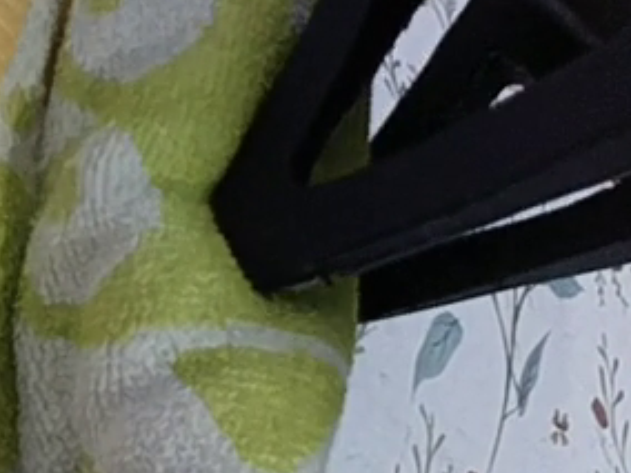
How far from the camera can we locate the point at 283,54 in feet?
0.361

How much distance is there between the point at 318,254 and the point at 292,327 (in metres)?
0.010

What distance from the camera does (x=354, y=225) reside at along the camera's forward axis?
3.79 inches

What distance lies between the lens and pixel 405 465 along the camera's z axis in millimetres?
160

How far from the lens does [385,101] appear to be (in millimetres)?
198

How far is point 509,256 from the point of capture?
12.0cm

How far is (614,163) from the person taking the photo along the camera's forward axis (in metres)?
0.084

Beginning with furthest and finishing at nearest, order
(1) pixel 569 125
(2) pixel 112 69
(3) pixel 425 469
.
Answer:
(3) pixel 425 469 > (2) pixel 112 69 > (1) pixel 569 125

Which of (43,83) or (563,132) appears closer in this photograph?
(563,132)

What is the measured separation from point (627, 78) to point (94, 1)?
3.05 inches

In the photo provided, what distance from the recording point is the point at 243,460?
0.081 metres

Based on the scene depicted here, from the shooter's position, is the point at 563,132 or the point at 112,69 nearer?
the point at 563,132

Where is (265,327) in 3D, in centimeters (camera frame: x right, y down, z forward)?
(-0.6, 1.1, 9.5)

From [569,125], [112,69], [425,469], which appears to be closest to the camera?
[569,125]

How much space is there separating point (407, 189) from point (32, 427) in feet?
0.186

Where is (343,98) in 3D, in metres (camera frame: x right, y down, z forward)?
(0.004, -0.020, 0.108)

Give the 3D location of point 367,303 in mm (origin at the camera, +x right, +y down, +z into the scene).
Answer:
(9, 11, 126)

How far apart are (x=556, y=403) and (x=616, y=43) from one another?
0.488 feet

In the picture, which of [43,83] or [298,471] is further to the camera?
[43,83]

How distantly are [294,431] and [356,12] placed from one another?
0.056m

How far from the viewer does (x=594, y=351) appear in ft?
0.750

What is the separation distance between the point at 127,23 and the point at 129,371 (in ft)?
0.170

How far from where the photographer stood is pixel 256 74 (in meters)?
0.107
